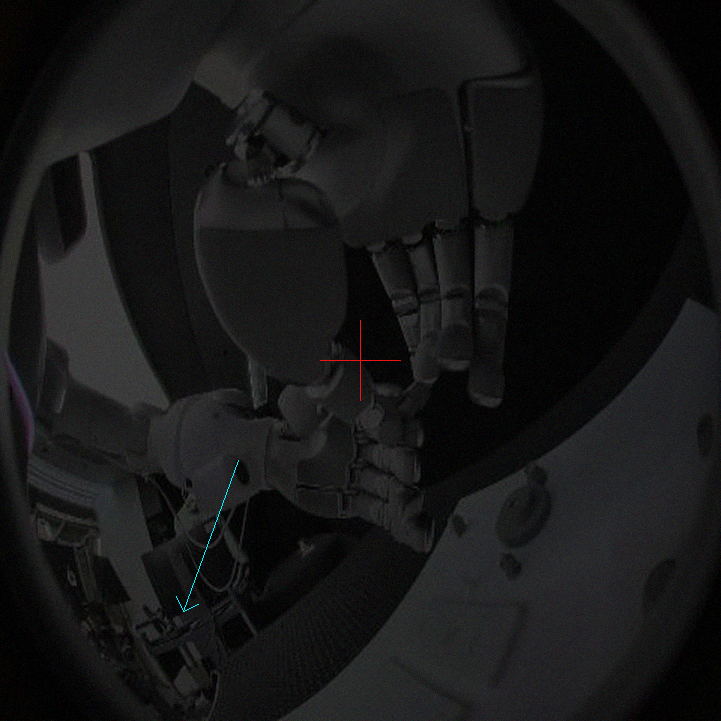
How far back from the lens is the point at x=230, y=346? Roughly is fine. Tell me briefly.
The depth is 1785mm.
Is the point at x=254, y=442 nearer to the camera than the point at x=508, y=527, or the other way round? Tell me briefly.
The point at x=508, y=527 is nearer the lens.
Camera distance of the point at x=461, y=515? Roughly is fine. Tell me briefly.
I'd estimate 247mm.
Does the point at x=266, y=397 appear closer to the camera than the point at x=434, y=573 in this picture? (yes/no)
No
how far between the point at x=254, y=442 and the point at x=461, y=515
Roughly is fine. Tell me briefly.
293mm
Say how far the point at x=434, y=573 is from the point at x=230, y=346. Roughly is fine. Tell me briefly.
Looks like 2197mm.
